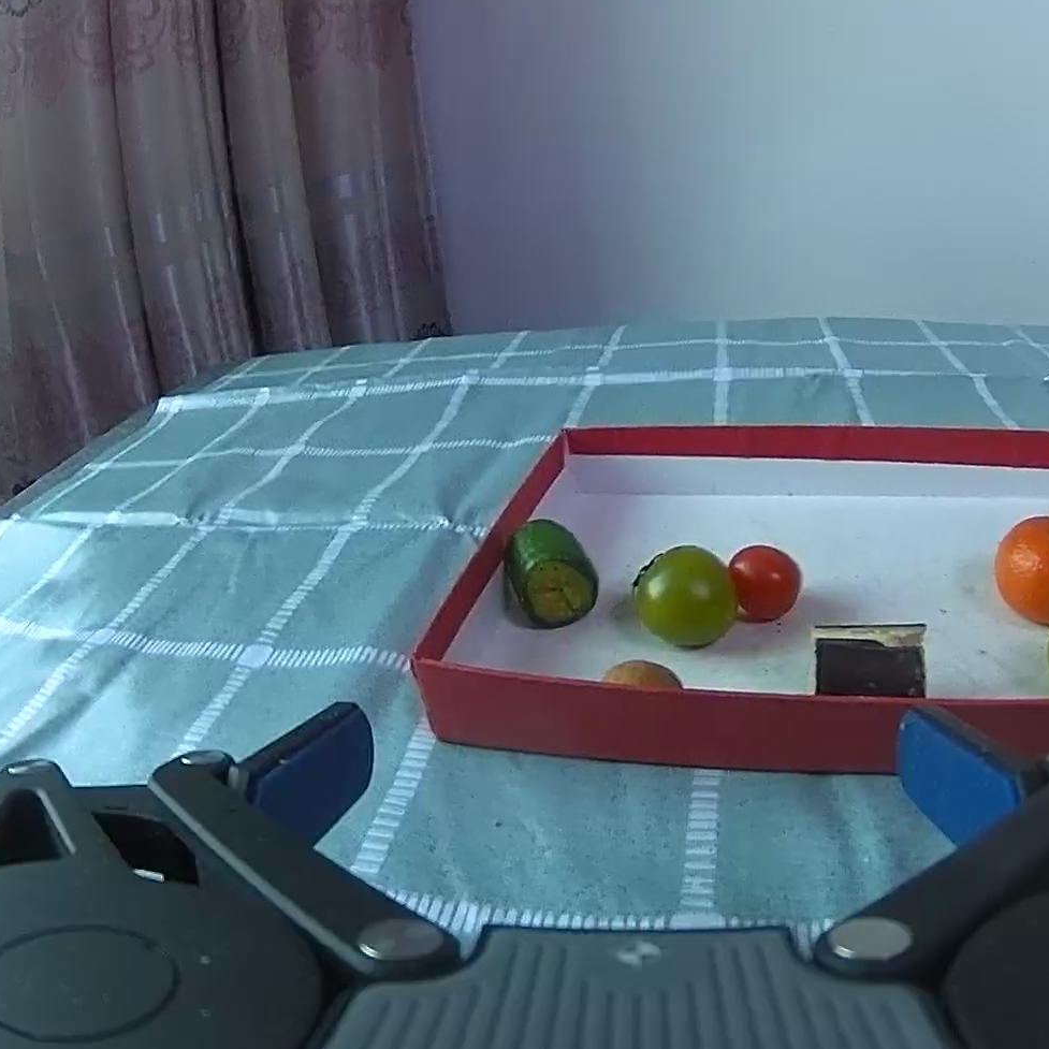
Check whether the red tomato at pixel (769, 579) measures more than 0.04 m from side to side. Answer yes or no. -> No.
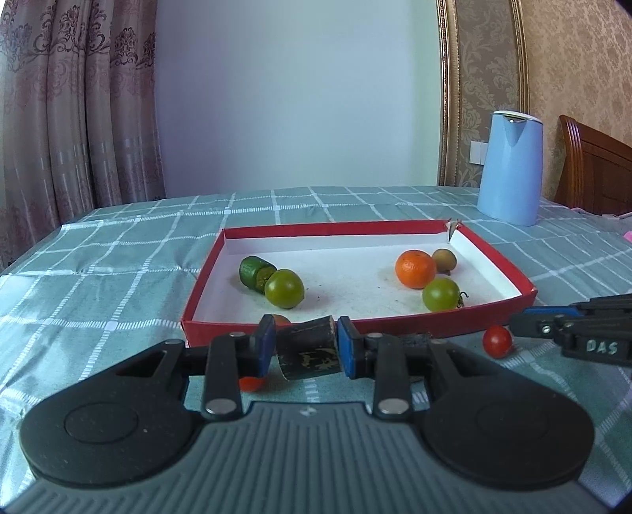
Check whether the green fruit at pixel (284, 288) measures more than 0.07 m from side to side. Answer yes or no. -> No.
